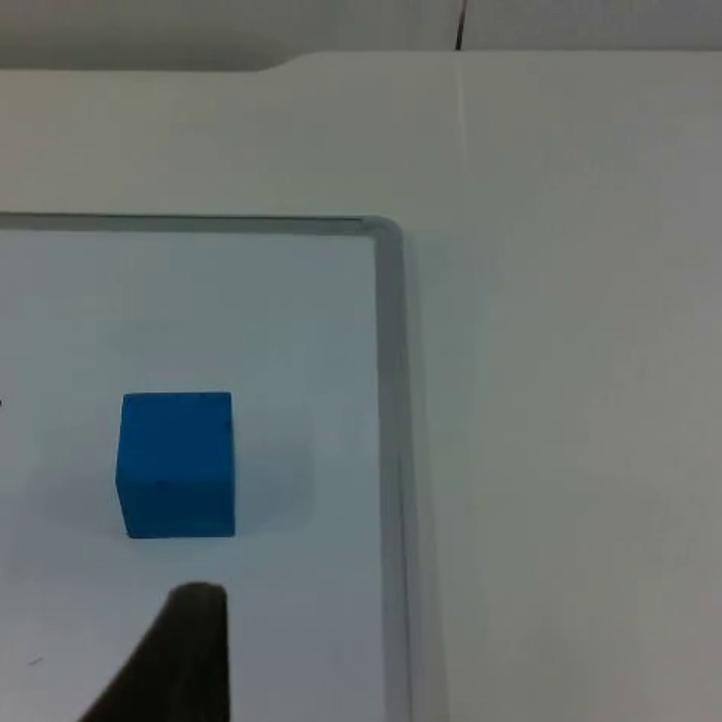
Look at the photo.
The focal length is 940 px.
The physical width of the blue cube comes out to 4.9cm.
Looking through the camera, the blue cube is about 39.4cm away.
